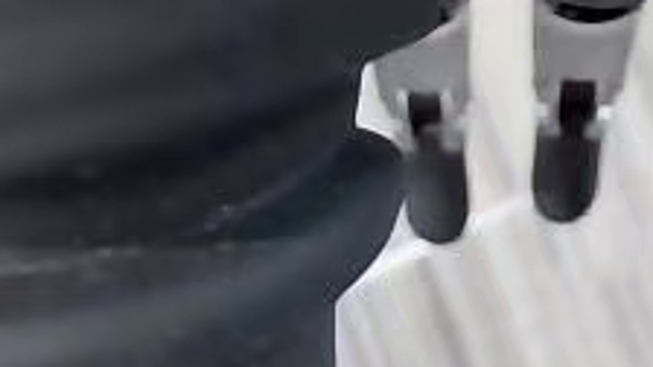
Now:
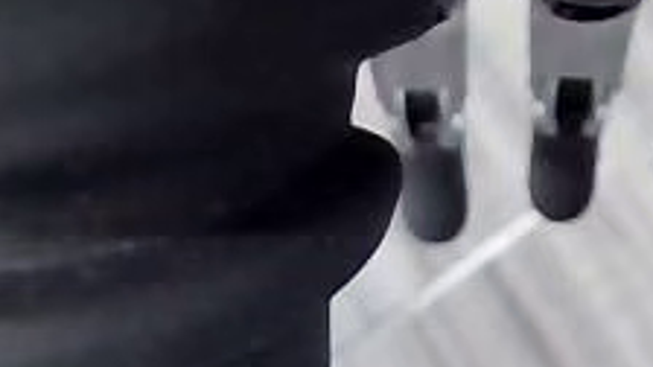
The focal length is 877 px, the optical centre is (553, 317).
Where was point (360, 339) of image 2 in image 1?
hidden
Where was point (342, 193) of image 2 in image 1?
on the gripper
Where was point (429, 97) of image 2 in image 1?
on the gripper
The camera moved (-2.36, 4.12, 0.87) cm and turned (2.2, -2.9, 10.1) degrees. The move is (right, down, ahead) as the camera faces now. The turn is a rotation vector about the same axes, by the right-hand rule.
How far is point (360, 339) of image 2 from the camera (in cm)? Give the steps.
Same point in image 1: hidden, so can't triangulate
Depth ≈ 70.5 cm
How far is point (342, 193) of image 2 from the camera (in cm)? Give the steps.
Same point in image 1: it moves with the camera, so can't triangulate
Depth ≈ 6.1 cm
